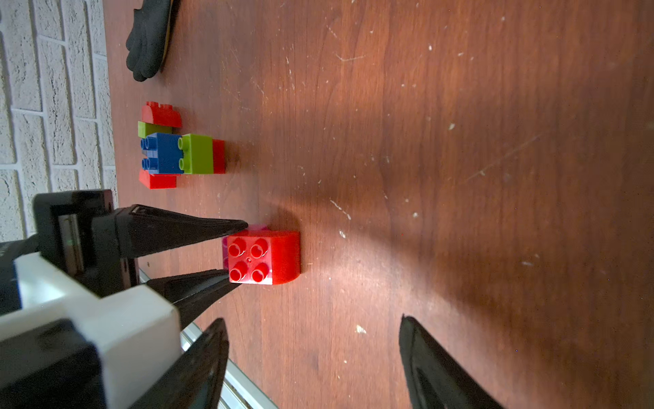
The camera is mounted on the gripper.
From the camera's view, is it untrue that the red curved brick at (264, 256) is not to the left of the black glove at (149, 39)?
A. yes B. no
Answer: B
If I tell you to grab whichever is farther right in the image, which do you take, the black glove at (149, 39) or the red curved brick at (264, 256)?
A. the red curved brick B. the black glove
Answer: A
